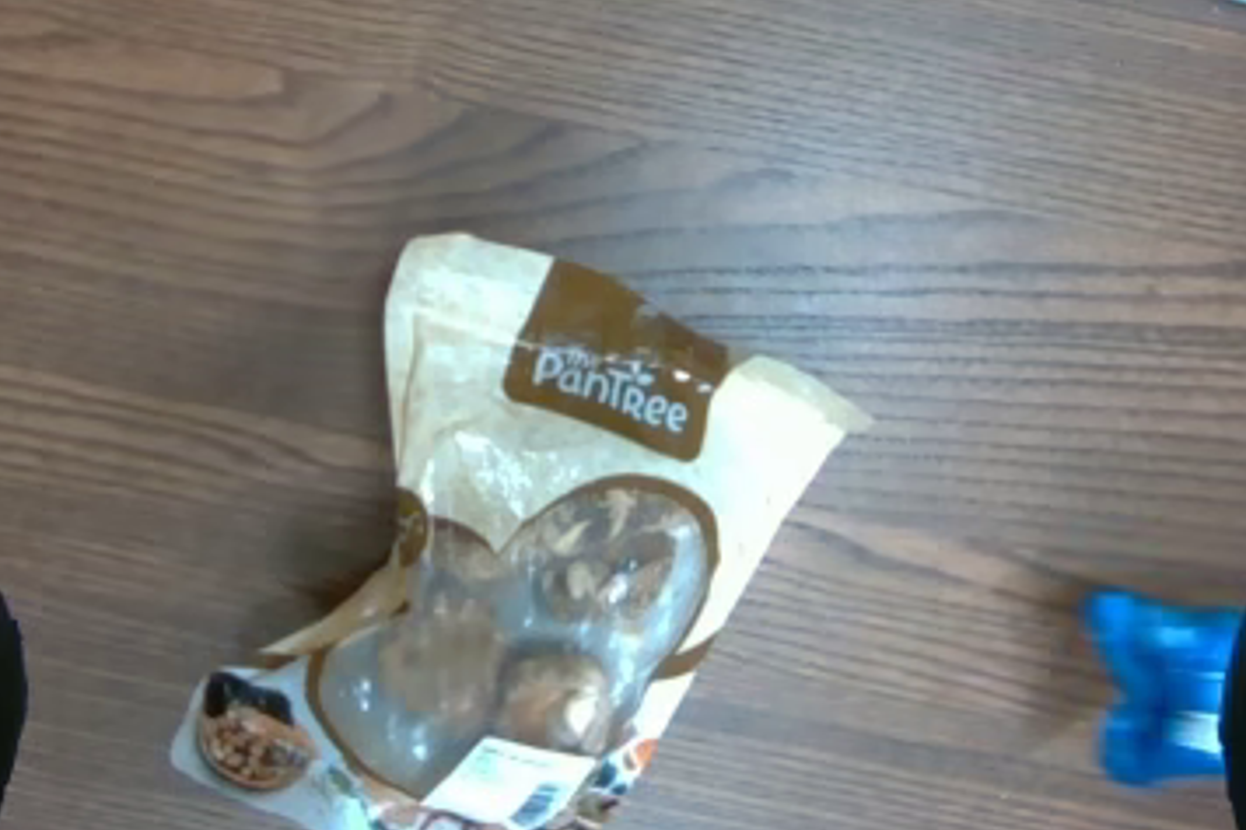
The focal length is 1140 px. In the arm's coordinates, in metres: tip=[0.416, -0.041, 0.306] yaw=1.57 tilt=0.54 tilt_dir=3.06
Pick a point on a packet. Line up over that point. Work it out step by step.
Packet: pixel (442, 726)
Going straight down, the gripper lands at: (561, 430)
Error right in the image ≈ -0.034 m
Error up in the image ≈ -0.087 m
Image right, in the arm's axes = (cos(yaw), sin(yaw)) = (cos(1.57), sin(1.57)) = (0.001, 1.000)
Image up, in the arm's axes = (-sin(yaw), cos(yaw)) = (-1.000, 0.001)
Move = error right * image right + error up * image up = -0.034 * (0.001, 1.000) + (-0.087) * (-1.000, 0.001) = (0.087, -0.034) m
Target = tip + move = (0.416, -0.041) + (0.087, -0.034) = (0.503, -0.075) m
Length of the move = sqrt(0.087^2 + (-0.034)^2) = 0.093 m
Lined up to begin with (within 0.02 m)? 0.093 >= 0.02, so no
